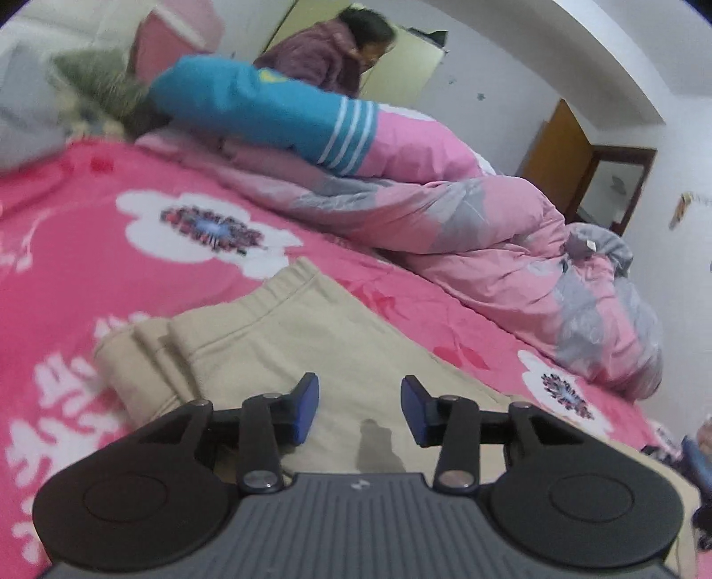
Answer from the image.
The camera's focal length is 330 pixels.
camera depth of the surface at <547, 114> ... 214.7 centimetres.
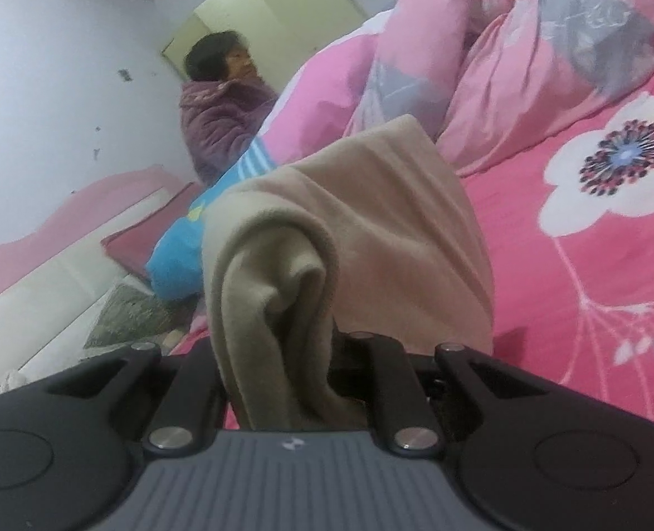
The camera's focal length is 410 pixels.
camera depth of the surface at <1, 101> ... 117.1 centimetres.
